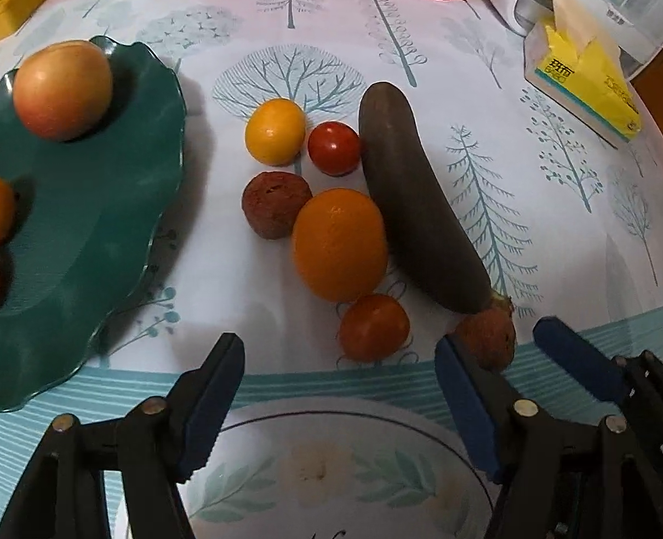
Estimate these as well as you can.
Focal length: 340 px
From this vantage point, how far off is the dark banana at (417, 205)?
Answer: around 14.4 centimetres
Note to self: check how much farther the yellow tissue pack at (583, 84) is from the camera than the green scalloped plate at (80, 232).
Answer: around 7.7 centimetres
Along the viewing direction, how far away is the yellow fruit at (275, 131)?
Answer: around 15.0 centimetres
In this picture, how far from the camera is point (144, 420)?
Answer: around 6.9 centimetres
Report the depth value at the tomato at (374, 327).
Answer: around 13.2 centimetres
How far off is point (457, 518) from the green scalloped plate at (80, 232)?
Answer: around 24.4 centimetres
